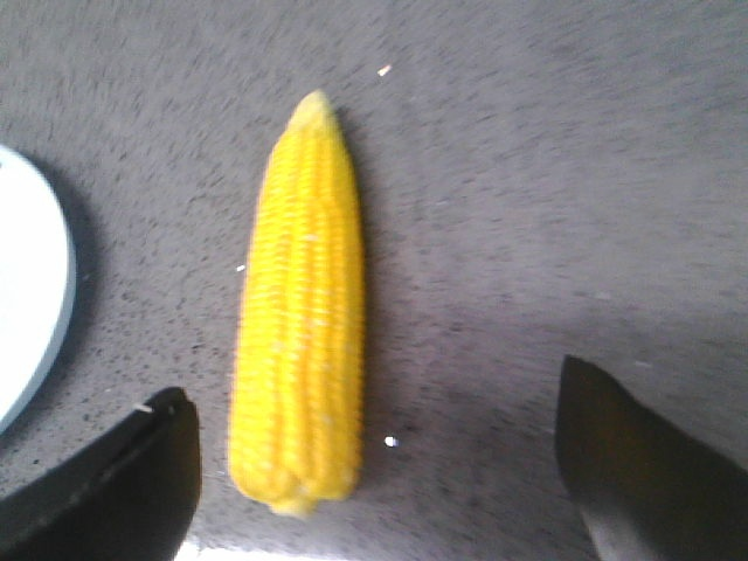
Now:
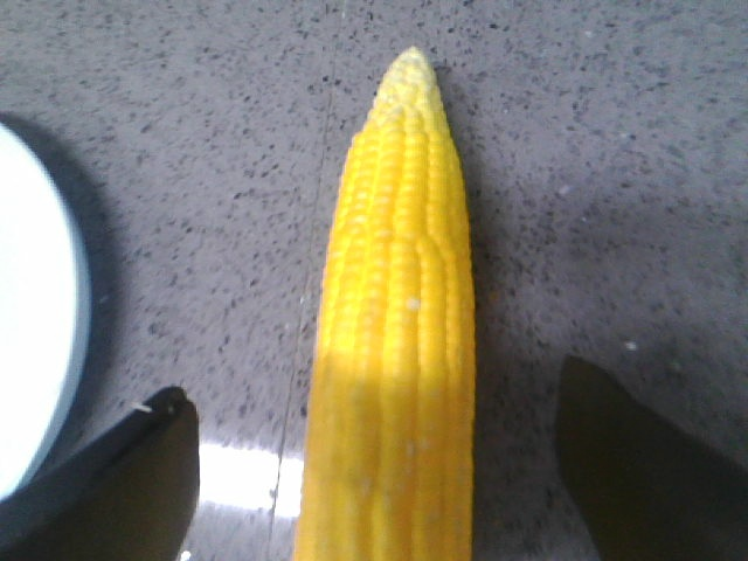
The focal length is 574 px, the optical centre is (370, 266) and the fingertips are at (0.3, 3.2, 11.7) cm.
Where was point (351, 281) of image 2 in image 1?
[269, 228]
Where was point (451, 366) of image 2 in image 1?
[339, 279]
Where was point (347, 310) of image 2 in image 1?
[266, 245]
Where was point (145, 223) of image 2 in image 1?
[121, 221]
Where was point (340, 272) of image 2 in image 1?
[262, 225]
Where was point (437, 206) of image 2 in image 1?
[329, 181]
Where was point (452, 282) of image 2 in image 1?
[341, 228]
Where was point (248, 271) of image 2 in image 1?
[200, 251]
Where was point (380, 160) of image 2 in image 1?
[290, 154]
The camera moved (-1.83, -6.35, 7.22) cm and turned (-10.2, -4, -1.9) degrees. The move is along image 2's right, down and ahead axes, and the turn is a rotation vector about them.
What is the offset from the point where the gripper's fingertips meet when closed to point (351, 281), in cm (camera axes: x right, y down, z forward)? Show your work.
In image 1: (269, 228)
Lens distortion: small
Corrected for the turn = (269, 228) rotated by (10.2, 4, 1.9) degrees = (311, 121)
Parallax in y = 121 − 281 = -160 px
Pixels from centre = 121 − 266 = -145 px
Depth = (focal length × move down − pixels from centre × move ahead) ÷ parallax = (574 × (-6.35) − (-145) × 7.22) ÷ (-160) = (-3644.9 − (-1046.9)) ÷ (-160) = -2598 ÷ (-160) = 16.2 cm
Right of the camera = (x − centre x) × depth ÷ focal length = (351 − 370) × 16.2 ÷ 574 = -0.5 cm
Down from the camera = (y − centre y) × depth ÷ focal length = (281 − 266) × 16.2 ÷ 574 = 0.4 cm
From the fingertips = (right, down, depth) − fingertips = (-0.5, 0.4, 16.2) − (0.3, 3.2, 11.7) = (-0.8, -2.8, 4.5) cm
Would the fingertips close on that exact spot? no
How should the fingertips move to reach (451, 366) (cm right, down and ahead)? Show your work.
In image 1: (339, 279)
Lens distortion: small
Corrected for the turn = (339, 279) rotated by (10.2, 4, 1.9) degrees = (380, 176)
Parallax in y = 176 − 366 = -190 px
Pixels from centre = 176 − 266 = -90 px
Depth = (focal length × move down − pixels from centre × move ahead) ÷ parallax = (574 × (-6.35) − (-90) × 7.22) ÷ (-190) = (-3644.9 − (-649.8)) ÷ (-190) = -2995.1 ÷ (-190) = 15.8 cm
Right of the camera = (x − centre x) × depth ÷ focal length = (451 − 370) × 15.8 ÷ 574 = 2.2 cm
Down from the camera = (y − centre y) × depth ÷ focal length = (366 − 266) × 15.8 ÷ 574 = 2.8 cm
From the fingertips = (right, down, depth) − fingertips = (2.2, 2.8, 15.8) − (0.3, 3.2, 11.7) = (1.9, -0.4, 4.1) cm
Would the fingertips close on that exact spot? no
